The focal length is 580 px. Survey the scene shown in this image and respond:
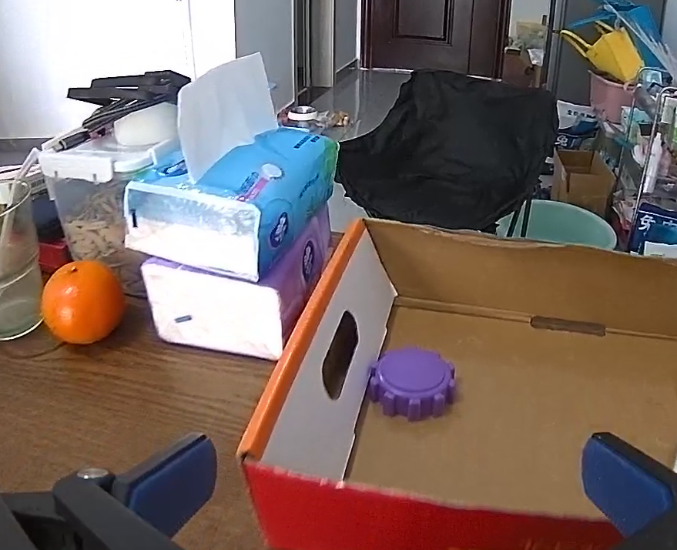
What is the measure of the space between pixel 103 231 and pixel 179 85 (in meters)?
0.13

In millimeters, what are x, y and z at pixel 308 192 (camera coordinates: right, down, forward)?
(-21, -57, 392)

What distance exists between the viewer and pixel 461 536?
0.703ft

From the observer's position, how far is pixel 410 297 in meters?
0.43

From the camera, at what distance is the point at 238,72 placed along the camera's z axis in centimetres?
37.6

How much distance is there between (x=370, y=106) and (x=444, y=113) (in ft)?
6.62

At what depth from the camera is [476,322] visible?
413mm

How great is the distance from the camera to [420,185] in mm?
1522

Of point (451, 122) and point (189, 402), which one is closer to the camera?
point (189, 402)

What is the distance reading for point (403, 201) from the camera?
1454mm

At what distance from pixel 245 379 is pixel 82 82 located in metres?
2.95

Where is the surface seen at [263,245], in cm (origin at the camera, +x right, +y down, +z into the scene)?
(-4.5, -1.8, 34.3)

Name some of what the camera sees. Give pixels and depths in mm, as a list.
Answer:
- orange [85,301]: 380 mm

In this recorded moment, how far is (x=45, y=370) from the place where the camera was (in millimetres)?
378

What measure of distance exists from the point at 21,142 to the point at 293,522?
356.8 centimetres

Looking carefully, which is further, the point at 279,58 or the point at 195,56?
the point at 279,58

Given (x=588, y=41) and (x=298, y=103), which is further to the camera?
(x=298, y=103)

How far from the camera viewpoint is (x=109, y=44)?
262.4cm
